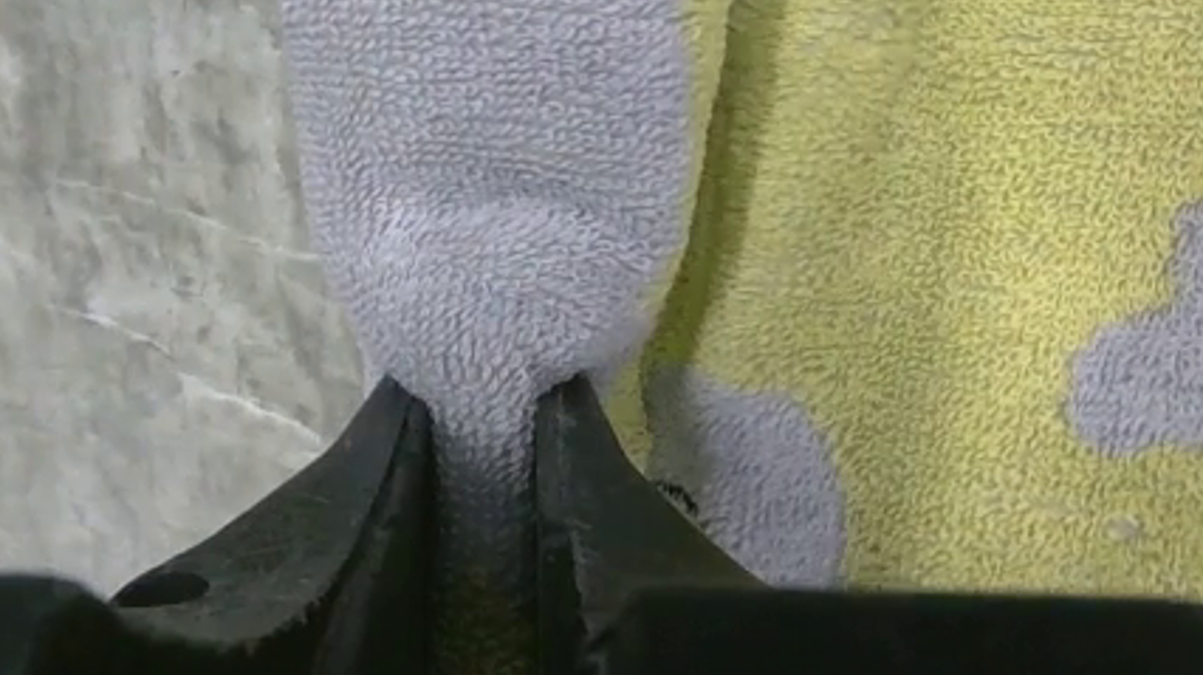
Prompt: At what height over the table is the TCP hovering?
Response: The fingertips are 2.2 centimeters off the table.

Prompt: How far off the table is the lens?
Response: The lens's height over the table is 15.7 centimeters.

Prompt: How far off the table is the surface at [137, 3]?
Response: Relative to the table, the height of the surface at [137, 3] is 0.0 centimeters.

